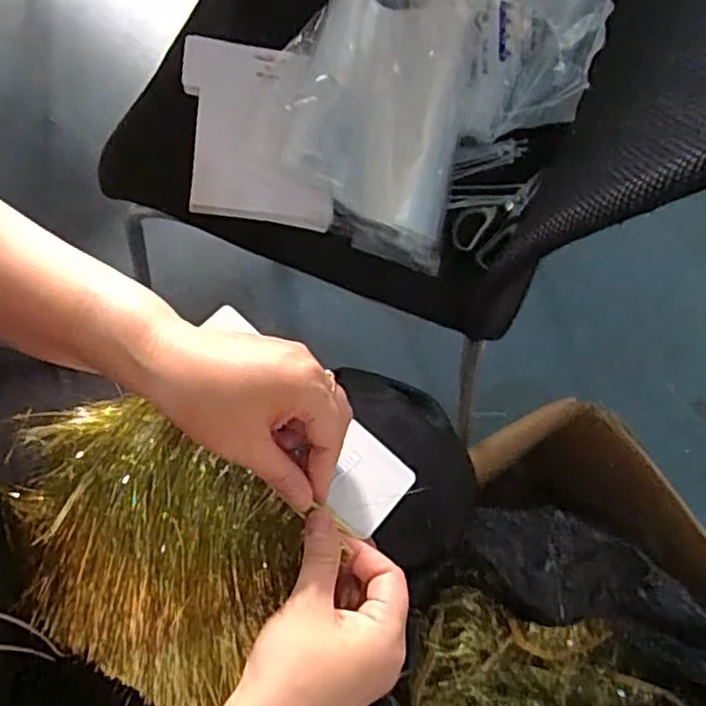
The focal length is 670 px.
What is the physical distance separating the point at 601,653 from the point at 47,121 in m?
1.25

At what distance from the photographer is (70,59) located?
4.271 feet

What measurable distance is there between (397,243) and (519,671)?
533 mm

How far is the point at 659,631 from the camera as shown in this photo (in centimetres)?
76.1

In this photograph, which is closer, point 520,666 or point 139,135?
point 139,135

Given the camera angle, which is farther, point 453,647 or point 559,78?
point 453,647

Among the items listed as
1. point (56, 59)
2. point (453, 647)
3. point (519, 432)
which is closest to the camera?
point (453, 647)

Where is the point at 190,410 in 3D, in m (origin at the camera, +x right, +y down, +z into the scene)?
(-0.081, 0.029, 0.326)

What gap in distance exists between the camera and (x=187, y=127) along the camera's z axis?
0.64 meters

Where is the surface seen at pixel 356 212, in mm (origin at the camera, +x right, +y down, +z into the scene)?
(2, -132, 634)

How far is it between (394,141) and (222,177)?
0.570 feet

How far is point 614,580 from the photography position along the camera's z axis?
0.77 metres

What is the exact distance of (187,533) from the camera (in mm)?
380

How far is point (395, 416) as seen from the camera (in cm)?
44.6

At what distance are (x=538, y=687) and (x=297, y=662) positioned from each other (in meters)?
0.60

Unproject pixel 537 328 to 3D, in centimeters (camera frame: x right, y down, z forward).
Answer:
(31.8, -4.1, 119.4)

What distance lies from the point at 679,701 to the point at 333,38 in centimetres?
85.3

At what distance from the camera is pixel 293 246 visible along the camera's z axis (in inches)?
25.42

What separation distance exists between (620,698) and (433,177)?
0.65 m

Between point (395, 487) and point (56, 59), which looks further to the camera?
point (56, 59)

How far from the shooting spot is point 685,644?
2.466 ft

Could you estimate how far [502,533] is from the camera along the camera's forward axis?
2.551ft

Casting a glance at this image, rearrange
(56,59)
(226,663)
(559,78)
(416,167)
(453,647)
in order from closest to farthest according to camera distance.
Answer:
(226,663), (559,78), (416,167), (453,647), (56,59)
